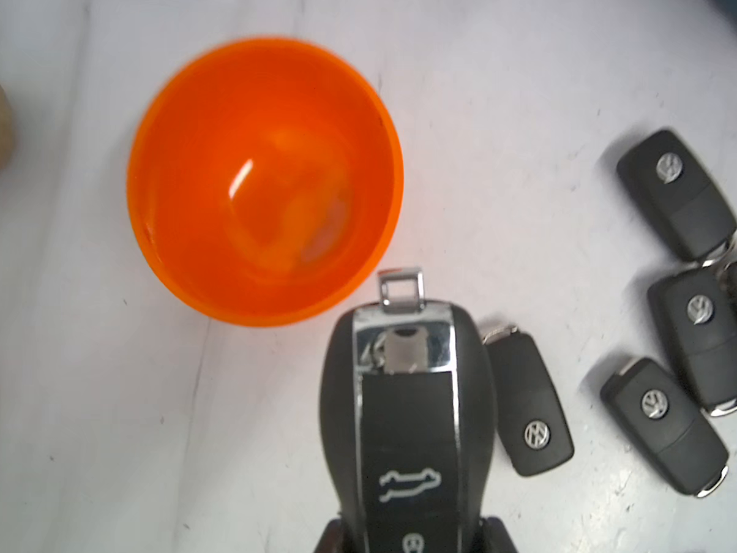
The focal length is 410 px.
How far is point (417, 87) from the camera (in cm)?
22.4
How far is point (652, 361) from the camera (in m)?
0.201
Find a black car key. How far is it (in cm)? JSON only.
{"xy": [653, 410], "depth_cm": 19.7}
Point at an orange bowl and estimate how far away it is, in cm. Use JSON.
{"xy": [265, 161], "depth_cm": 20.8}
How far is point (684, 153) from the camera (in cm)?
20.5
